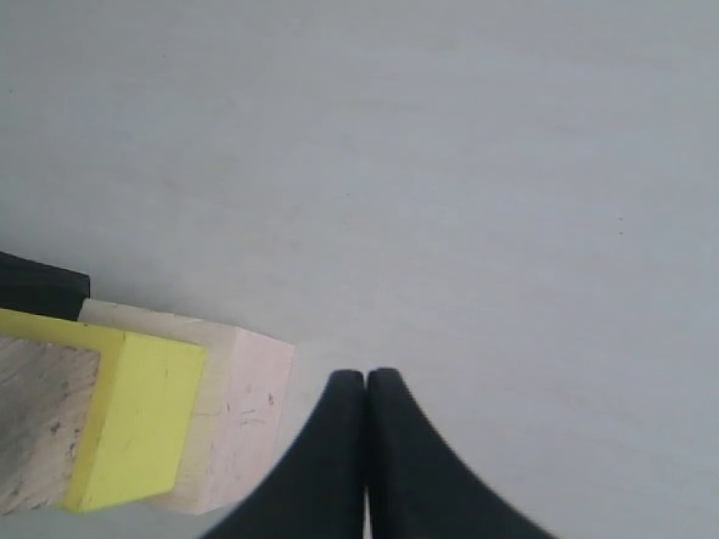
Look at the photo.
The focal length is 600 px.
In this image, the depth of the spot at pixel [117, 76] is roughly 41.2 cm.
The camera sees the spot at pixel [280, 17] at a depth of 39.1 cm.
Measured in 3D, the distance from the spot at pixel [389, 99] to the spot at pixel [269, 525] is 32.2 cm.
